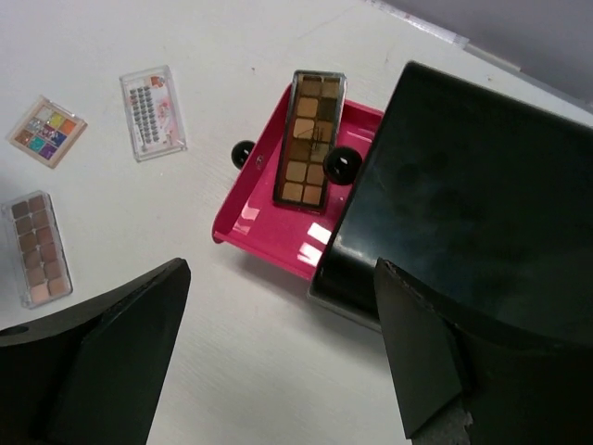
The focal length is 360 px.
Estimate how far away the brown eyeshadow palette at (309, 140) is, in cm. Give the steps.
Physical size ≈ 13.0 cm
Opposite edges: (298, 207), (321, 72)
Size in pixels = sqrt((321 - 298)^2 + (207 - 72)^2) = 137 px
Distance from the camera = focal length * physical size / size in pixels = 360 * 13.0 / 137 = 34.2 cm
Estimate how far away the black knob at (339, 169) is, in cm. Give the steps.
Physical size ≈ 2.9 cm
Opposite edges: (333, 183), (349, 147)
Size in pixels = sqrt((349 - 333)^2 + (183 - 147)^2) = 39 px
Distance from the camera = focal length * physical size / size in pixels = 360 * 2.9 / 39 = 26.8 cm
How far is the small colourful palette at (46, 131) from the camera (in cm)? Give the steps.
Physical size ≈ 6.9 cm
Opposite edges: (30, 154), (63, 109)
Size in pixels = sqrt((63 - 30)^2 + (154 - 109)^2) = 56 px
Distance from the camera = focal length * physical size / size in pixels = 360 * 6.9 / 56 = 44.4 cm
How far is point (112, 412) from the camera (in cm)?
9.0
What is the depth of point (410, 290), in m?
0.109
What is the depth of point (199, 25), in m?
0.487
